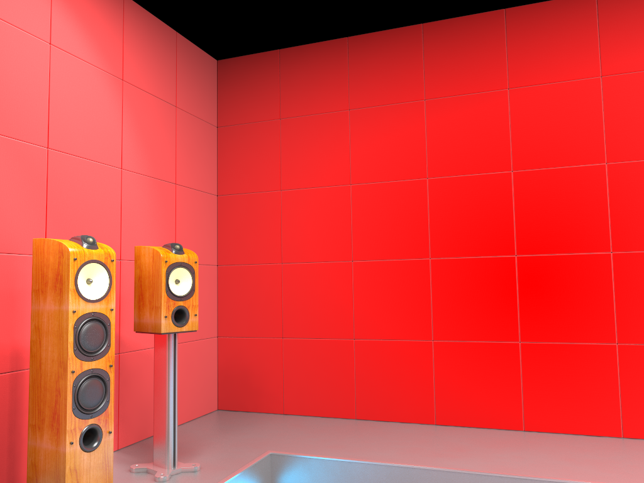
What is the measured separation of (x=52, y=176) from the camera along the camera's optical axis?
2606 millimetres

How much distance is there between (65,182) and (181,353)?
4.35 feet

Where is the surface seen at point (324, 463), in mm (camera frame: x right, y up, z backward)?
(11, -1093, -2741)

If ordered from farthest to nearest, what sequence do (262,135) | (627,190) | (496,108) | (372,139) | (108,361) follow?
(262,135) → (372,139) → (496,108) → (627,190) → (108,361)

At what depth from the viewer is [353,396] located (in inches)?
139

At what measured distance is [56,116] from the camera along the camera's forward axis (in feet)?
8.67

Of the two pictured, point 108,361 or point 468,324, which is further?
point 468,324

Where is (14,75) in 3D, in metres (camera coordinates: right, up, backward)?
(-1.34, 0.72, -2.43)

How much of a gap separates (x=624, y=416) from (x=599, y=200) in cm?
118

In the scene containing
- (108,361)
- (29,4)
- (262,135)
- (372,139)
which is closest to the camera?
(108,361)

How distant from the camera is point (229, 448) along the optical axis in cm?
294

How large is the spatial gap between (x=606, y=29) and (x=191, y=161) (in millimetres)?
2627

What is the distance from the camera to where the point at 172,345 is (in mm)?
2584

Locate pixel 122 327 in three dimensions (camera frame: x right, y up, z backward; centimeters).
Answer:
(-108, -46, -300)

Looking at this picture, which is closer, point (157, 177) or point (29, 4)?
point (29, 4)

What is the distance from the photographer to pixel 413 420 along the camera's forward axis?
11.1 ft

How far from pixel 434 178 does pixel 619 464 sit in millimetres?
1801

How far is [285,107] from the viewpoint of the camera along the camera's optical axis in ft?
12.6

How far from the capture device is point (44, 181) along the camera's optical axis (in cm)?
256

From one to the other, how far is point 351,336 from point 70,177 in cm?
189

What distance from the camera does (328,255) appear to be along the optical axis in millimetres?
3661

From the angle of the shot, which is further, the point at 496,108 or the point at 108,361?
the point at 496,108

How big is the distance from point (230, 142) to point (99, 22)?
1248 mm
